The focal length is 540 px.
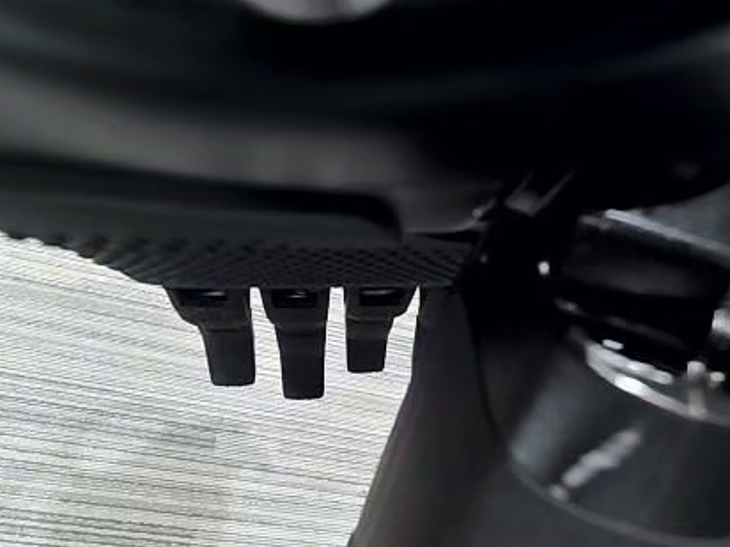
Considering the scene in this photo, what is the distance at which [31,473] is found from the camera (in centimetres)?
54.5

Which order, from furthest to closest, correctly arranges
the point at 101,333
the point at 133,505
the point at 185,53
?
the point at 101,333
the point at 133,505
the point at 185,53

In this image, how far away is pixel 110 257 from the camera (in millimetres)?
85

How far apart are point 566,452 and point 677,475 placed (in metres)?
0.013

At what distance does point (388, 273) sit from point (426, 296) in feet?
0.100

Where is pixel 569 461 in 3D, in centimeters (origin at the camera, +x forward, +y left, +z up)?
(6.4, -2.5, -2.3)

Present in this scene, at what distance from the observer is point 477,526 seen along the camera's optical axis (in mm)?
70

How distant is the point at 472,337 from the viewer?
0.072 metres

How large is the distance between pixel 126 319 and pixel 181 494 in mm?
222

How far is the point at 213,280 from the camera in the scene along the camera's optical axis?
0.097 m

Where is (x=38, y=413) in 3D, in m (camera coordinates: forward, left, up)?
(0.575, 0.356, -0.153)

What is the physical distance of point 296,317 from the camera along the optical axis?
13.2cm

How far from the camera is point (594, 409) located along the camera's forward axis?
0.205ft

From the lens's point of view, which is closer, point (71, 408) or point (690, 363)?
point (690, 363)

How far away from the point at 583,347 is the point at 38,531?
635 mm

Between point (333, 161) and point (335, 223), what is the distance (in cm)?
1.2

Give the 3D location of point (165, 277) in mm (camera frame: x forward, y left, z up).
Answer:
(95, 35, -1)

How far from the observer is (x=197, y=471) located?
23.37 inches

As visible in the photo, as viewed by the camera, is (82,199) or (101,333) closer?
(82,199)

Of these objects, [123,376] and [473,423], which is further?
[123,376]

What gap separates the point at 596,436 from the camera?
0.063 m

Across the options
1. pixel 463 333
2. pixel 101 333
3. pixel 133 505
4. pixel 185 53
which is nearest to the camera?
pixel 185 53
